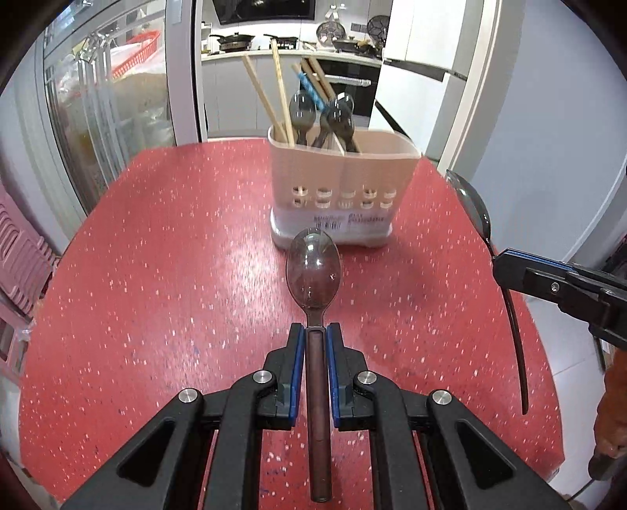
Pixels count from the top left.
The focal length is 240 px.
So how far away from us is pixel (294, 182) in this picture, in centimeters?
21.9 centimetres
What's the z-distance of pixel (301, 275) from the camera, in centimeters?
13.1 centimetres
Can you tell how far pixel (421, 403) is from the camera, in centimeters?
6.7 centimetres
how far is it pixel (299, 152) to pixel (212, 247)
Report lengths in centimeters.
16.3 centimetres
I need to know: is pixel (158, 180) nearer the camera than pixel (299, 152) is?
nope
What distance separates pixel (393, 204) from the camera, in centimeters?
25.9 centimetres
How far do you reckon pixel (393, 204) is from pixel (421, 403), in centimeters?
23.1 centimetres
